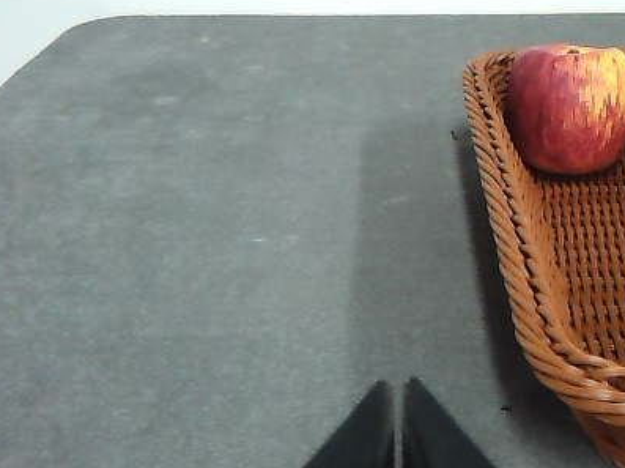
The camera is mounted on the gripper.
point (610, 142) to point (531, 388) straight line (mm): 155
estimated depth of point (74, 57) (mm): 635
foreground pick, point (7, 120) vs point (21, 18): point (7, 120)
sensor-to-point (383, 445) distance (mm): 99
